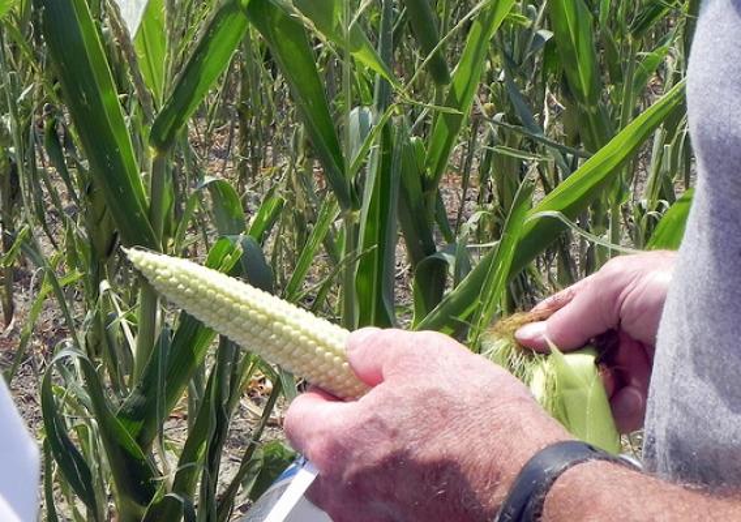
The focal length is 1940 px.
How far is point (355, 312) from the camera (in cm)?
148.6
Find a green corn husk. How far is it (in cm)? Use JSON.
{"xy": [557, 381], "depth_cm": 130.1}
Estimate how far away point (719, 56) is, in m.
1.107
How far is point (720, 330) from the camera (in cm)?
110.5
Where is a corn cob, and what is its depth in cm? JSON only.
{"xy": [256, 320], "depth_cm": 122.4}
